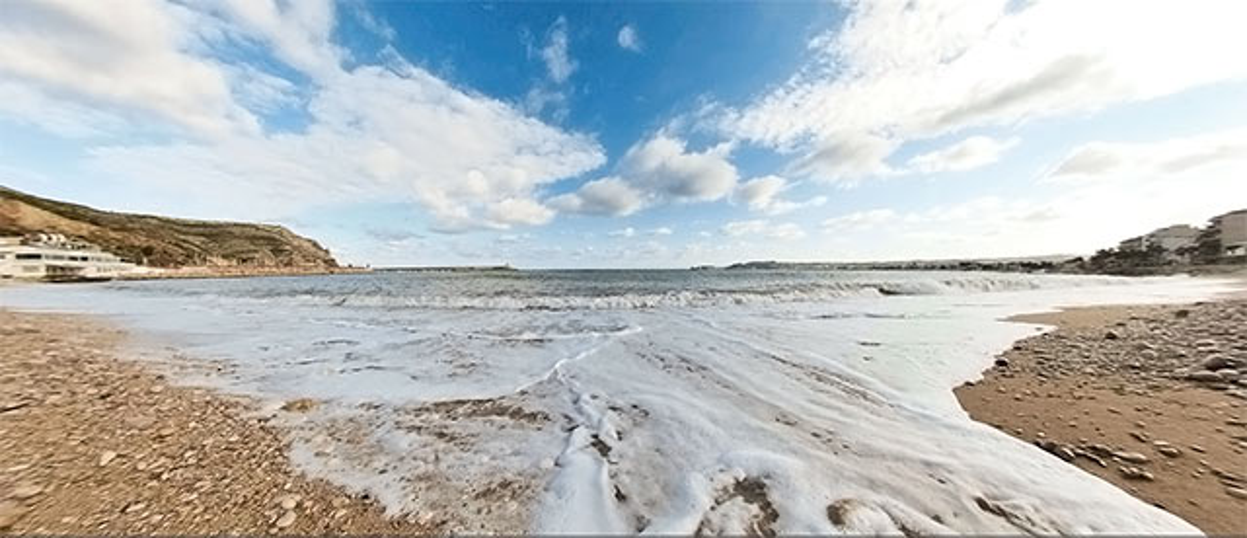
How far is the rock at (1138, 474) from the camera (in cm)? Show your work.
Edge pixels: (1118, 471), (1154, 475)
Physical size ≈ 28.2 cm
Size in the image = √((1154 − 1118)² + (475 − 471)²) = 36 px
Focal length ≈ 400 px
Depth = focal length × physical size ÷ size in the image = 400 × 28.2 ÷ 36 = 313.3 cm
